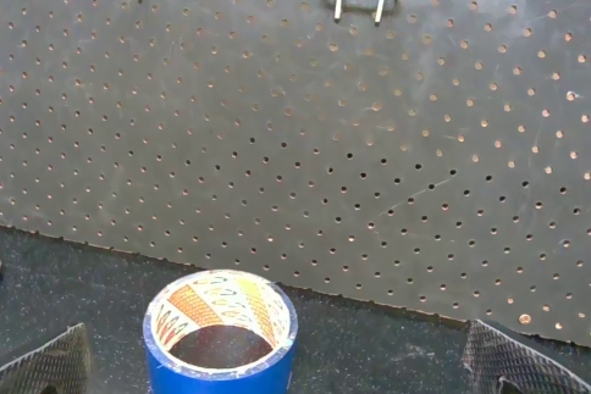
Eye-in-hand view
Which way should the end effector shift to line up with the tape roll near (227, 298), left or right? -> Left
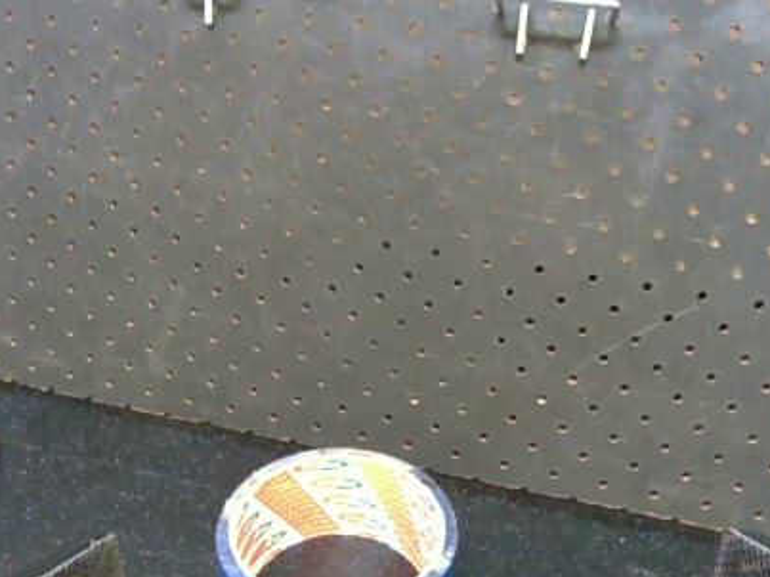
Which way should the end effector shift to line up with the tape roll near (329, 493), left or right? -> Left
